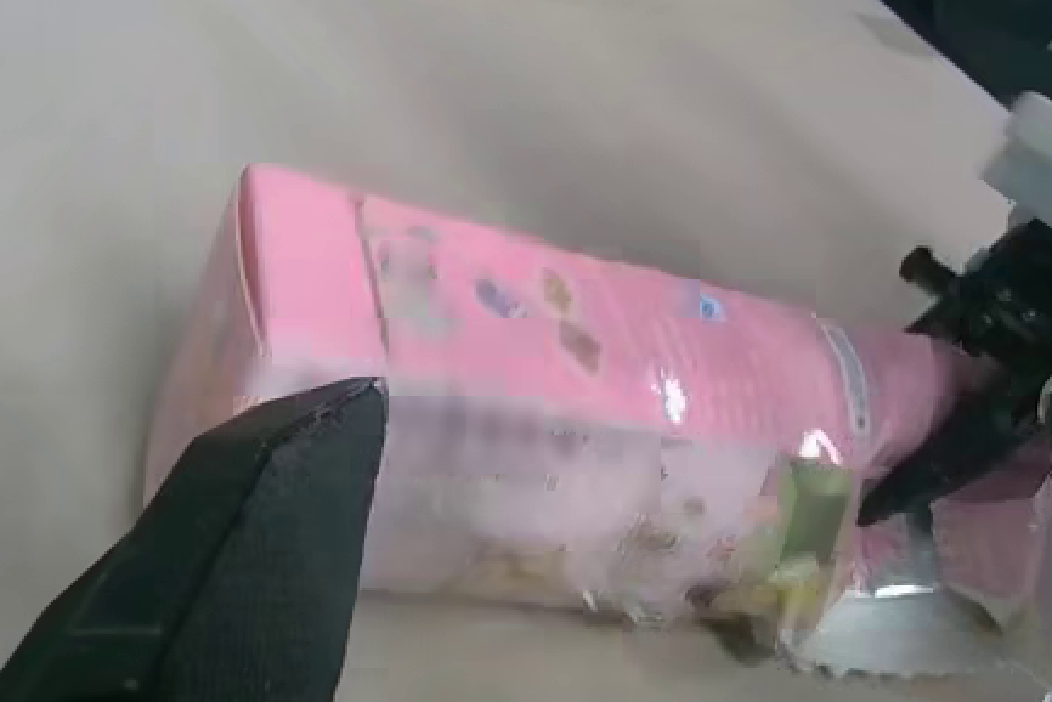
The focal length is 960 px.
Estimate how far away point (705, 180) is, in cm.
39.5
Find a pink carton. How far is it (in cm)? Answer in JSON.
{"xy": [603, 423], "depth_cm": 17.4}
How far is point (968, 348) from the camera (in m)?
0.263
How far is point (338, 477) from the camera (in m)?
0.089
